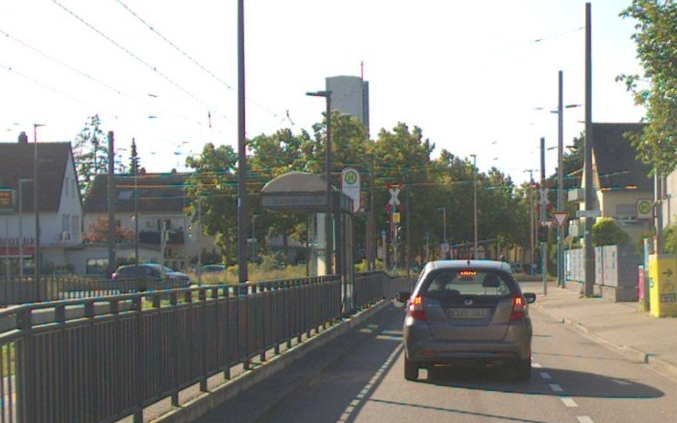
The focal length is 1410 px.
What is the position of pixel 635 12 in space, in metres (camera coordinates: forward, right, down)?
(27.42, 5.84, -3.74)

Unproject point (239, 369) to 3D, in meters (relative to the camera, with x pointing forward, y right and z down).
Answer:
(16.65, -1.15, 1.76)

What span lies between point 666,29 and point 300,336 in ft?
28.7

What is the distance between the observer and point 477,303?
17415mm

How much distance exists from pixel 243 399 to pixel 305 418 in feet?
3.28

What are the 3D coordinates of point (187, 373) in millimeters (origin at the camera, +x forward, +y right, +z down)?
(12752, -1344, 1385)

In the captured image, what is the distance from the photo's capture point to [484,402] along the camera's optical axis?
15231mm

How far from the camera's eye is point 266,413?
13127 millimetres

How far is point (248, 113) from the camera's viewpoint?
1791 centimetres

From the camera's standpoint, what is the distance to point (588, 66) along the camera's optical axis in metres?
54.2

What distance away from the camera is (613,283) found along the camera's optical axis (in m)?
49.3

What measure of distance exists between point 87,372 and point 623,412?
656 centimetres

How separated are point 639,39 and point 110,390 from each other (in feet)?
55.7

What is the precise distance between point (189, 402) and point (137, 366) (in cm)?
208

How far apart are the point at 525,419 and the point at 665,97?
13292mm

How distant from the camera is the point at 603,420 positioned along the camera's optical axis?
527 inches

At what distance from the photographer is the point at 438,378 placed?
18.5 metres

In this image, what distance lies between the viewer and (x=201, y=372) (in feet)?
44.4
